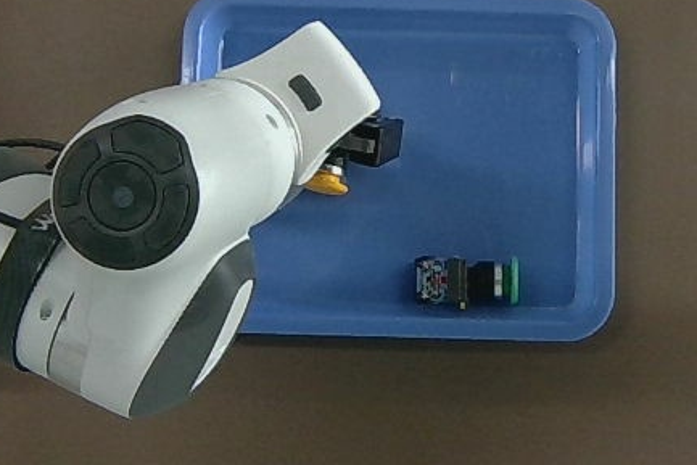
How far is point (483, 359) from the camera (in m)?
0.861
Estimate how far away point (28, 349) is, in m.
0.571
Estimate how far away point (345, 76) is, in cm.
64.4
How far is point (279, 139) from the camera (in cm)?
61.5
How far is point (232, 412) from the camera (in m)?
0.853
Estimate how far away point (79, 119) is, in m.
0.886
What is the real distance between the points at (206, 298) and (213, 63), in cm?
35.4
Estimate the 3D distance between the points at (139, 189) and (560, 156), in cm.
44.2
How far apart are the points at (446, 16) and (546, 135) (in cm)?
12.5
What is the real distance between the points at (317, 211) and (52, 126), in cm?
22.6
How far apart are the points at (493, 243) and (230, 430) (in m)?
0.249
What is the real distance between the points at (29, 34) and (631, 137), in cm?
49.2
